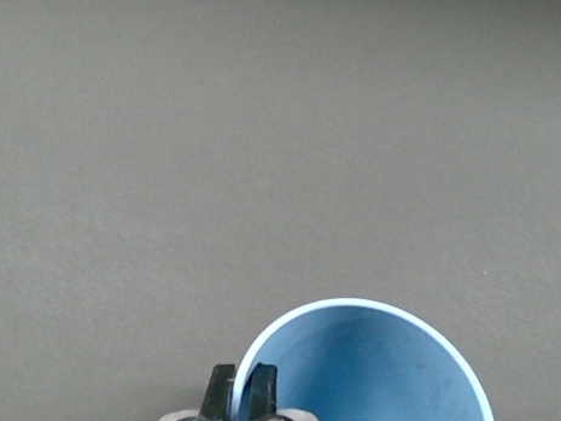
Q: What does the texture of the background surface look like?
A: It looks plain and matte, with a fine grain and a few tiny pale specks.
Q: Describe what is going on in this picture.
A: A gripper with two dark fingers is pinching the edge of a round blue container at the bottom of the view. Behind it is a plain grey-brown surface with nothing else on it.
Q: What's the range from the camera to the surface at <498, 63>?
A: 0.334 meters
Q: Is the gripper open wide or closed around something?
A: It is closed around the rim of a round container, with one finger on each side of the wall.
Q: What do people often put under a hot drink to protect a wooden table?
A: A coaster
